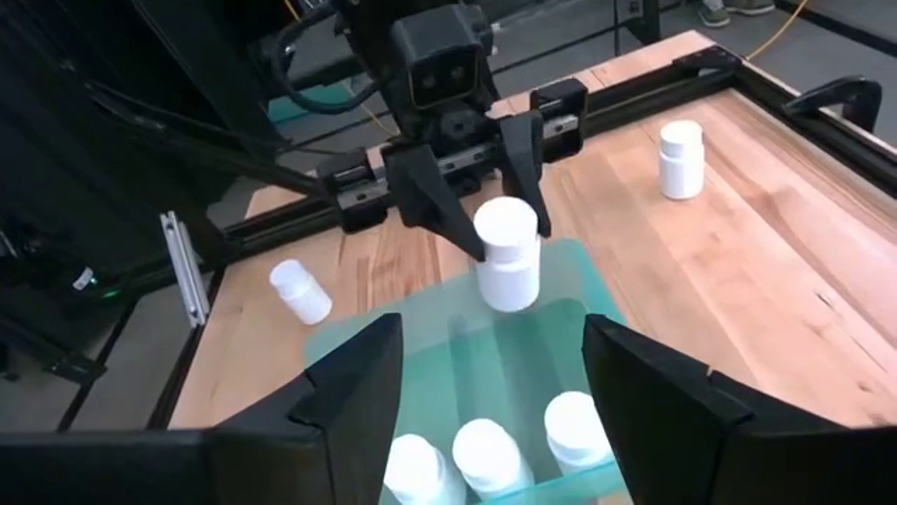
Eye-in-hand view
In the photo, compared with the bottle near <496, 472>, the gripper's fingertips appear higher.
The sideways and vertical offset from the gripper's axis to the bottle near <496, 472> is 1 centimeter right and 16 centimeters down.
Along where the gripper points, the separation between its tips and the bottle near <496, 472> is 11 centimeters.
